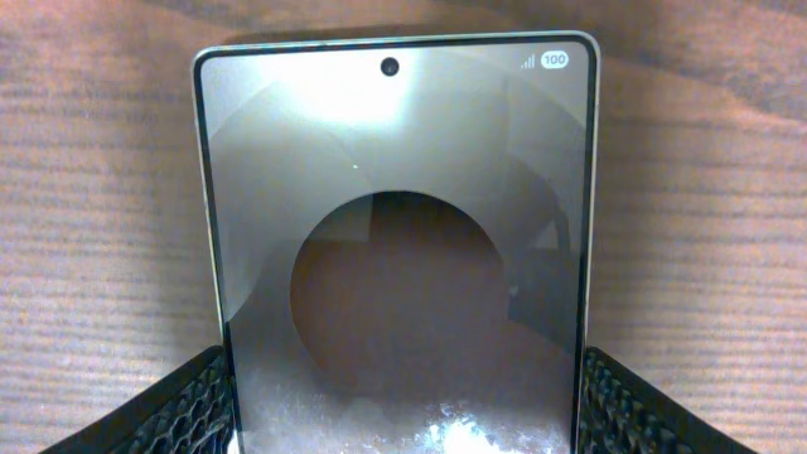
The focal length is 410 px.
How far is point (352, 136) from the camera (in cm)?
8.2
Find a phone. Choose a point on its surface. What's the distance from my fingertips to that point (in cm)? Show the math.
Where the fingertips would meet: at (403, 372), depth ≈ 9.5 cm
Phone: at (399, 150), depth ≈ 8.2 cm
Ahead = object depth - fingertip depth = 8.2 - 9.5 = -1.3 cm
Right of the fingertips ≈ -0.1 cm
Down from the fingertips ≈ -4.9 cm
Straight-line distance = √(ahead² + right² + down²) = √((-1.3)² + (-0.1)² + (-4.9)²) = 5.1 cm
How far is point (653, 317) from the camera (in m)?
0.096
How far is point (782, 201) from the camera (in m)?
0.091
